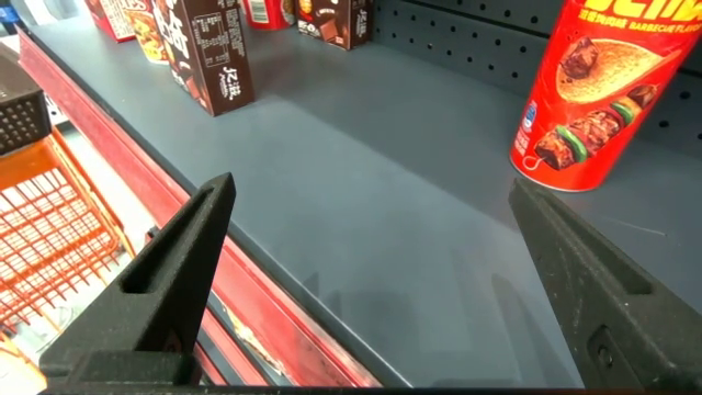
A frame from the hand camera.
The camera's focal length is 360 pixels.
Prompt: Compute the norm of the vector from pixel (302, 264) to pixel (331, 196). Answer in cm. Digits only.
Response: 6

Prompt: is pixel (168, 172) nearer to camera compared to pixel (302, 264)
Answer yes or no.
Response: No.

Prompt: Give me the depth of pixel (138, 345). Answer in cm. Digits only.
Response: 6

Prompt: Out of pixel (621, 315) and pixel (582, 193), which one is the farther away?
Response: pixel (582, 193)

